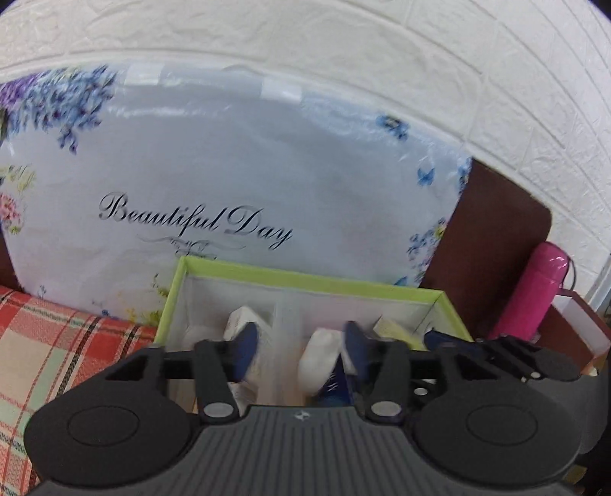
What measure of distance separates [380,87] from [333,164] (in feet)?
0.27

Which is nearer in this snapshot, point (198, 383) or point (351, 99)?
point (198, 383)

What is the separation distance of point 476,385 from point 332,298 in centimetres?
21.6

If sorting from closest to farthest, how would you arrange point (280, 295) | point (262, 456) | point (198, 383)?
point (262, 456) → point (198, 383) → point (280, 295)

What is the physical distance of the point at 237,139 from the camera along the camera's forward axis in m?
0.19

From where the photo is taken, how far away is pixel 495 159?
250 millimetres

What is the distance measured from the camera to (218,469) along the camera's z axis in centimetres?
4.1

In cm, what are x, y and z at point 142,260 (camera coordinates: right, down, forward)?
(-14.8, 0.2, 23.5)

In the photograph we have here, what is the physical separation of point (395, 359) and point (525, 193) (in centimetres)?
31.2

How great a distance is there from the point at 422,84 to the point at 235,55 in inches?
6.39

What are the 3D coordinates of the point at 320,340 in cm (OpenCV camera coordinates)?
(1.6, 6.9, 23.4)

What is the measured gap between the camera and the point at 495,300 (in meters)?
0.34

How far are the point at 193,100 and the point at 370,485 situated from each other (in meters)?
0.22

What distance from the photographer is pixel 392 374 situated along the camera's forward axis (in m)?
0.08

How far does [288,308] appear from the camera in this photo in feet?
0.91

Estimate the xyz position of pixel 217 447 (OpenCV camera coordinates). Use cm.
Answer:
(-1.7, 3.9, 4.7)

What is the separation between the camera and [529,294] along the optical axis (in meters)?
0.29

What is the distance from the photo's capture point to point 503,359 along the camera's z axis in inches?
6.06

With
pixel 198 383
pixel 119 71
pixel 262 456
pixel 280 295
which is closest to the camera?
pixel 262 456

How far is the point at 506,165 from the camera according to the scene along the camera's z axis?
255 millimetres

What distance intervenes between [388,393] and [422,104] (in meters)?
0.25
